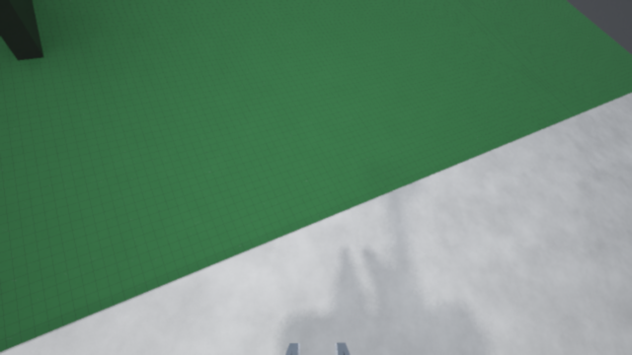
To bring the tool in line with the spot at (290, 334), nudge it left.
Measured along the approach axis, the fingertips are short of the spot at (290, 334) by 18 cm.
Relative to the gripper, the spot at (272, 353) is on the left.
